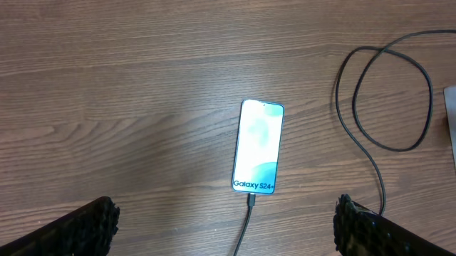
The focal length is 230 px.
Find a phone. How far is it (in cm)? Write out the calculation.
Location: (261, 114)
Edge pixels: (252, 192), (263, 102)
Size in the image = √((263 − 252)² + (192 − 102)²) = 91 px
Physical size ≈ 15.7 cm
Depth = focal length × physical size ÷ size in the image = 230 × 15.7 ÷ 91 = 39.7 cm
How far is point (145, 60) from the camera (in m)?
0.385
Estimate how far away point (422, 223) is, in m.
0.453
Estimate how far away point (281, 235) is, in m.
0.410
